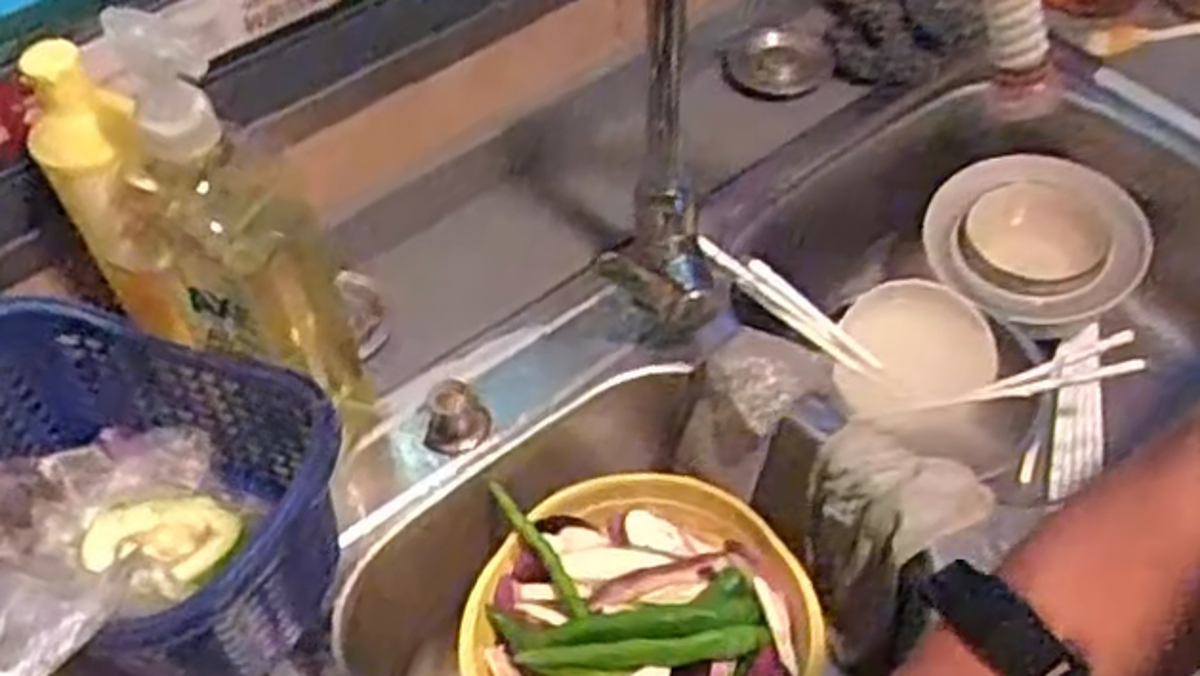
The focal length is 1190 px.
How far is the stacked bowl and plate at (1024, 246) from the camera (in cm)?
92.0
